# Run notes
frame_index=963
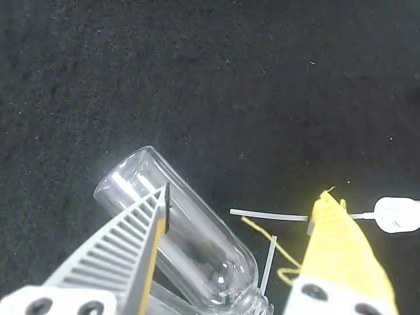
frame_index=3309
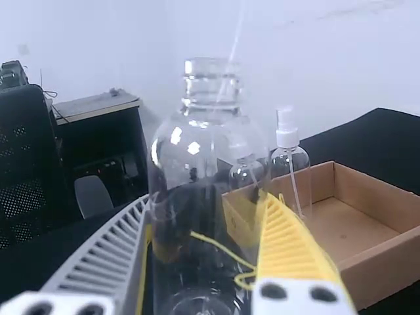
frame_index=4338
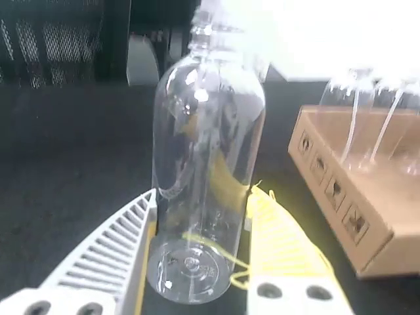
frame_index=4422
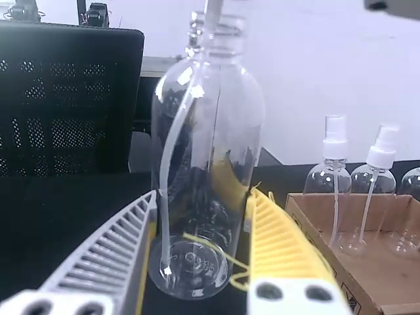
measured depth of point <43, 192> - 17.4 in
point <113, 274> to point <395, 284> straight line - 13.1 in
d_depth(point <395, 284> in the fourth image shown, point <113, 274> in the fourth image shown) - 8.8 in
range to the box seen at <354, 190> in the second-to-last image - 9.4 in
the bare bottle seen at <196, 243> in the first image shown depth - 5.9 in
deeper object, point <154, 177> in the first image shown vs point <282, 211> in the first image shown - point <282, 211> in the first image shown
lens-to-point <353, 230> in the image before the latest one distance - 9.3 in
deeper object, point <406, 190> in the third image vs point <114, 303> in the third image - point <406, 190> in the third image
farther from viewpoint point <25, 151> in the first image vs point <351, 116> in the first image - point <351, 116> in the first image
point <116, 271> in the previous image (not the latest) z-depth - 3.4 in
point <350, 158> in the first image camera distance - 8.5 in
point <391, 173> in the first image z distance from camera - 8.5 in
